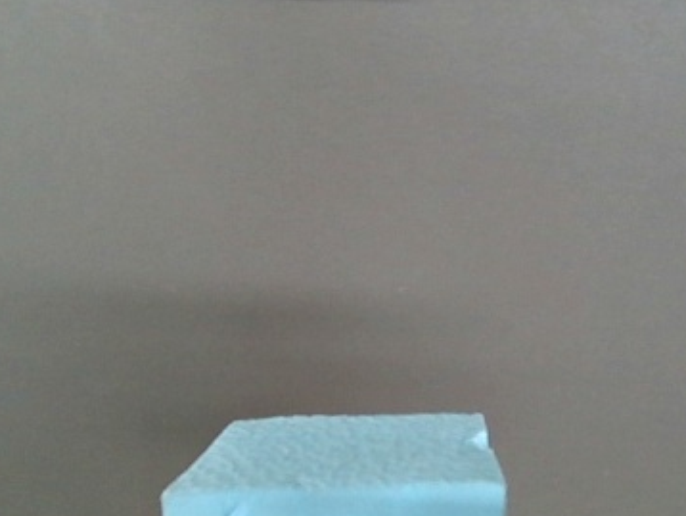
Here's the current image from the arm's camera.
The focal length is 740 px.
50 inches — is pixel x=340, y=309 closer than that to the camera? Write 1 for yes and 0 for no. 1
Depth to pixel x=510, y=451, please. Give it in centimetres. 53.3 centimetres.
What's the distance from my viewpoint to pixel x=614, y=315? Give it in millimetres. 502 millimetres.
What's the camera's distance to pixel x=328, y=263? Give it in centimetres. 52.6 centimetres.
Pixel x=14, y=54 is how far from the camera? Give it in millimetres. 530 millimetres.
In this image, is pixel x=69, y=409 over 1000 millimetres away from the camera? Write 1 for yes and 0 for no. 0
